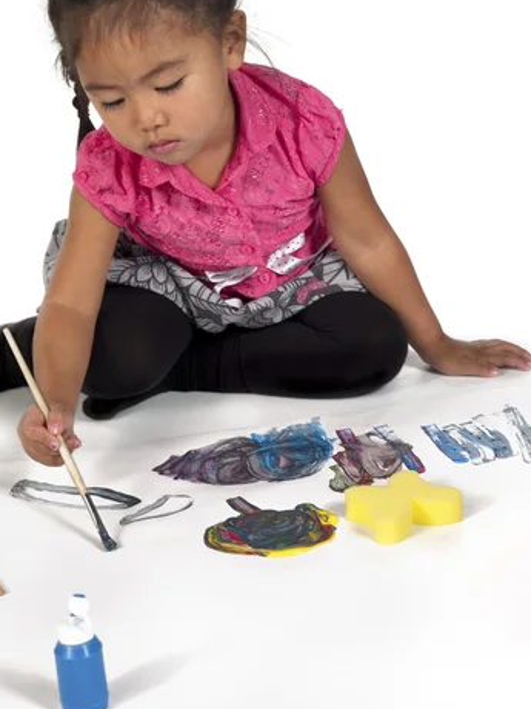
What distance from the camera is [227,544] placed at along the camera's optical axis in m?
1.75

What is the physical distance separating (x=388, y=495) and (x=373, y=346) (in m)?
0.45

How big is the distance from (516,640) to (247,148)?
0.88 meters

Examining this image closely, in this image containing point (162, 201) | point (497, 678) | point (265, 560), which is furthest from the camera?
point (162, 201)

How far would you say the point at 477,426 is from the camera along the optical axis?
2.05 m

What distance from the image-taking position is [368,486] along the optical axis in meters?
1.87

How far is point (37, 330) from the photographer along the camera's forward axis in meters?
2.04

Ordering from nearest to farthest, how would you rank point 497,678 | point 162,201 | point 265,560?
1. point 497,678
2. point 265,560
3. point 162,201

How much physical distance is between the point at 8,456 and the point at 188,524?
389 mm

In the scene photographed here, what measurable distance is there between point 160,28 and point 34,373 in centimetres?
56

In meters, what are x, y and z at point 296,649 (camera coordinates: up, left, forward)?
(-0.31, -0.03, 1.52)

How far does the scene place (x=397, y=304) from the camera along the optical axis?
2.25 meters

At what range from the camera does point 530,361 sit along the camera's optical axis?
7.45ft

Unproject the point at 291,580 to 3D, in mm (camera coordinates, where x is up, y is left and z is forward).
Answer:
(-258, -30, 1660)

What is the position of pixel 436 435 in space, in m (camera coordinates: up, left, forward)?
(-0.11, -0.24, 2.04)

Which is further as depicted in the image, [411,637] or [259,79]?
[259,79]

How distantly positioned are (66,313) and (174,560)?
1.54ft

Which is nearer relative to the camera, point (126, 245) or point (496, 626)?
point (496, 626)

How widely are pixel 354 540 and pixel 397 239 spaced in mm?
620

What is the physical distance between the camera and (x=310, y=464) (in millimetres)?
1970

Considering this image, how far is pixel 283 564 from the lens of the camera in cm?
170

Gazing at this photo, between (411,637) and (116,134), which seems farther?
(116,134)

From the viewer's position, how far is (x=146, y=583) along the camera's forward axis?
1.68 metres
